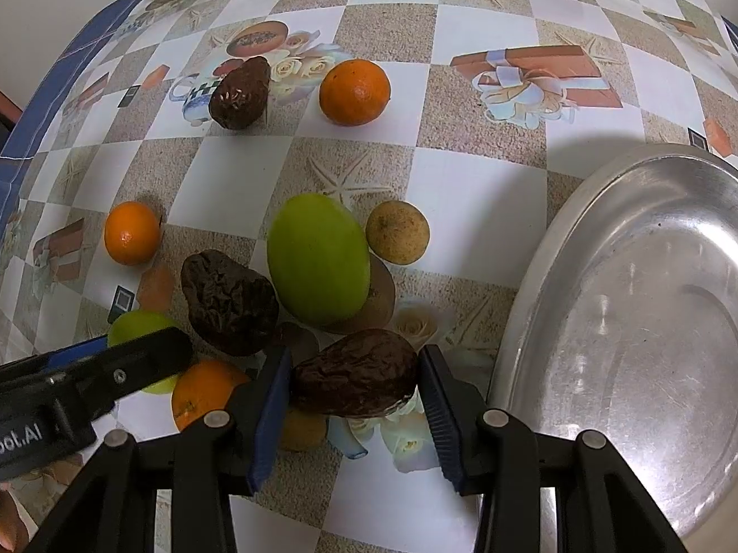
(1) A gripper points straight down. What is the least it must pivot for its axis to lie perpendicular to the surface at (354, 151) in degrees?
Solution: 0°
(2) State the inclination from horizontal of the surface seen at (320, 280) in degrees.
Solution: 27°
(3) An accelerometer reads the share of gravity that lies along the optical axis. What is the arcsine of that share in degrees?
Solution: 73°
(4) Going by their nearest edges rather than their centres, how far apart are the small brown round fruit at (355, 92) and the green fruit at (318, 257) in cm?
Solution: 5.2 centimeters
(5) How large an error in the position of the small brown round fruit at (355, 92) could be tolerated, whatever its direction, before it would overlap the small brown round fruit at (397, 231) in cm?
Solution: 5.0 centimeters
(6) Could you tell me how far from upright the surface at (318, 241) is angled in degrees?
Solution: 75°
